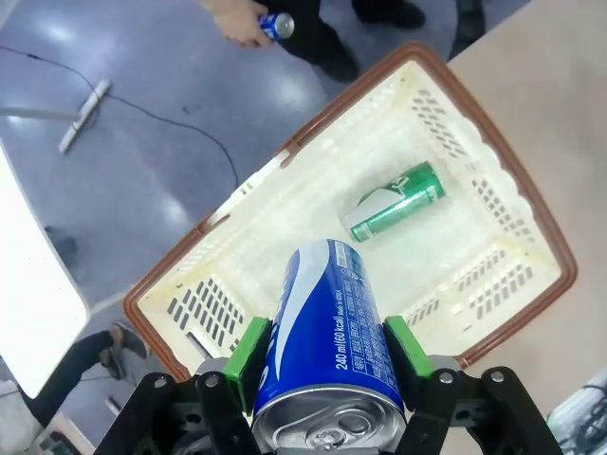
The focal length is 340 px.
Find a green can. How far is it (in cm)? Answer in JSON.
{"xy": [397, 201], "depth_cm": 40.4}
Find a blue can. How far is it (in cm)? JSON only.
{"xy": [327, 355], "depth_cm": 10.1}
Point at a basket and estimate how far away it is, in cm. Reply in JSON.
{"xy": [512, 185], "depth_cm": 24.4}
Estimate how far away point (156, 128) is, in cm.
143.8
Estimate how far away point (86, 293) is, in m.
1.717
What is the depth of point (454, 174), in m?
0.420
